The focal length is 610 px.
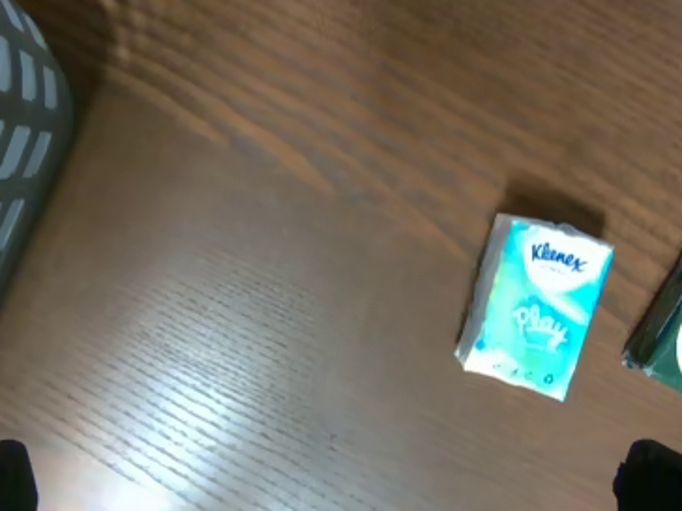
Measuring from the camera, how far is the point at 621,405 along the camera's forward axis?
0.312 m

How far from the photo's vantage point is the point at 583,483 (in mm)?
316

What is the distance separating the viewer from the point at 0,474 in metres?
0.088

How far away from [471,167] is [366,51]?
7.7 cm

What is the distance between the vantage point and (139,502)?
320 millimetres

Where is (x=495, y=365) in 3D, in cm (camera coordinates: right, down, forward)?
(7.0, 5.0, 27.9)

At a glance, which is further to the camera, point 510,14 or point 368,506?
point 368,506

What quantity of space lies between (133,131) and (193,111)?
0.106 feet

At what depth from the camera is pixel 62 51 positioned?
0.987 feet

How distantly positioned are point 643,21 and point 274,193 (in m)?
0.197

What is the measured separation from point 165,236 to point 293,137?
0.082m

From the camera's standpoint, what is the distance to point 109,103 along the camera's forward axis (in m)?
0.303

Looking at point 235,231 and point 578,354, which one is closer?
point 578,354

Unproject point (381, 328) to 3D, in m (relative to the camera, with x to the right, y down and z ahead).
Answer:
(0.020, 0.037, 0.311)

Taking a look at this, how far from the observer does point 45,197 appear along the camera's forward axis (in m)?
0.307

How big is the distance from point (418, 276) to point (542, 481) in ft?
0.412

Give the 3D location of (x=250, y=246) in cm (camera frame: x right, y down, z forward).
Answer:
(-4.6, -0.5, 30.8)

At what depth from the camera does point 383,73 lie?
30.0cm

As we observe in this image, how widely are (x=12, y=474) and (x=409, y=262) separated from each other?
23.5cm

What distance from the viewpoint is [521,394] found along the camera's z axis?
1.026ft
